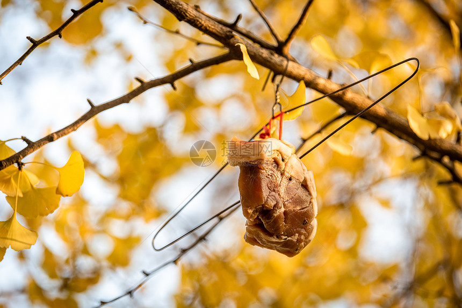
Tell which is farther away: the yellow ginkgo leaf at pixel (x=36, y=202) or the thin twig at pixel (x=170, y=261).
thin twig
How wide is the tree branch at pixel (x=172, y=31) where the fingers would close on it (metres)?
0.005
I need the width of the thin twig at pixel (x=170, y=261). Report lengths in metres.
0.007
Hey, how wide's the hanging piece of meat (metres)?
0.086
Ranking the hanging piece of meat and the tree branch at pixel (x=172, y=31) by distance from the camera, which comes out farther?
tree branch
